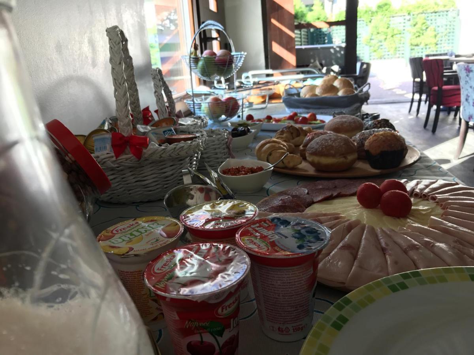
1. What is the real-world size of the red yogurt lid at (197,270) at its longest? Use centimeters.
7.0 cm.
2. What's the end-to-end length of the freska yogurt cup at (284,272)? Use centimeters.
9.0 cm.
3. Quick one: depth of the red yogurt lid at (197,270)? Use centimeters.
36.7 cm.
